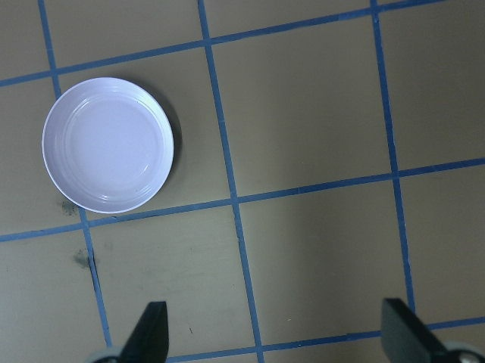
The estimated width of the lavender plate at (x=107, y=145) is 0.20 metres.
